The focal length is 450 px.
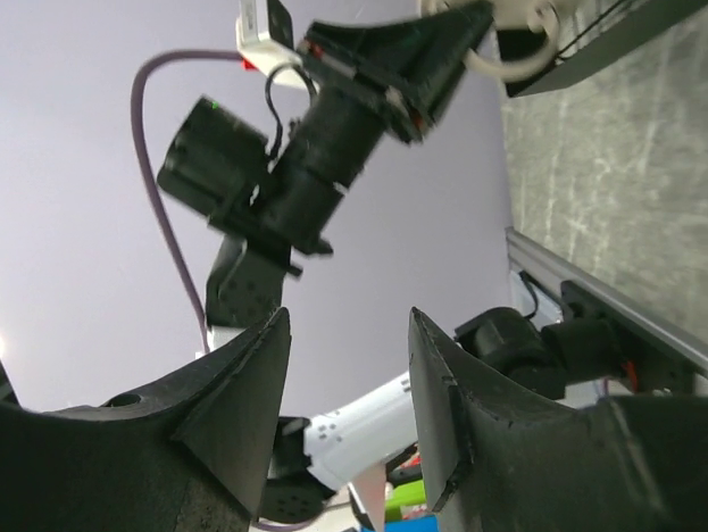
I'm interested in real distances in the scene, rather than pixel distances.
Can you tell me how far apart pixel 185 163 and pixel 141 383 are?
1.985 ft

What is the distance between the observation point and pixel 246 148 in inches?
11.87

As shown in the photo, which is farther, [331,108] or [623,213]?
[623,213]

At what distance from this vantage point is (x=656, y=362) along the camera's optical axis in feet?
1.21

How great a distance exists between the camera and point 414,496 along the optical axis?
272.1 cm

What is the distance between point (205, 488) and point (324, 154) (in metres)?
0.26

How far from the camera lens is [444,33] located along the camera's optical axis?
11.48 inches

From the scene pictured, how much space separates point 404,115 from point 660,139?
7.66 inches

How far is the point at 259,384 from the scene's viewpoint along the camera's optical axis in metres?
0.11

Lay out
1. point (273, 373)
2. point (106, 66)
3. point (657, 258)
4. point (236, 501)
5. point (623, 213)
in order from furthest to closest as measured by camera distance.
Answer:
point (106, 66)
point (623, 213)
point (657, 258)
point (273, 373)
point (236, 501)

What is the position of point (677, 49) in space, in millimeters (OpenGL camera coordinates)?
(214, 143, -287)

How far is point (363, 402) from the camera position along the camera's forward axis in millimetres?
459

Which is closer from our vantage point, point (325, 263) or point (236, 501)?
point (236, 501)

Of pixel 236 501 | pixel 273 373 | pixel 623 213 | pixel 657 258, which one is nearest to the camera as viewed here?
pixel 236 501

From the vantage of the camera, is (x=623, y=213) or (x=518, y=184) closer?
(x=623, y=213)

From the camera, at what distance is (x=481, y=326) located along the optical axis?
1.434ft

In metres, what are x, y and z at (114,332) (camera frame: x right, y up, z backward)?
(-0.394, -0.109, -0.738)

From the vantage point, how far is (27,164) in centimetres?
65.0

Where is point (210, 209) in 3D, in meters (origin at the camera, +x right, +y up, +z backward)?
(-0.100, 0.039, -0.313)

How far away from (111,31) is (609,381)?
748 mm

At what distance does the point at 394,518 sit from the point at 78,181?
8.950 feet

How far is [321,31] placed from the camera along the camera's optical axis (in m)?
0.30

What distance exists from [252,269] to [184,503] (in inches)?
10.43
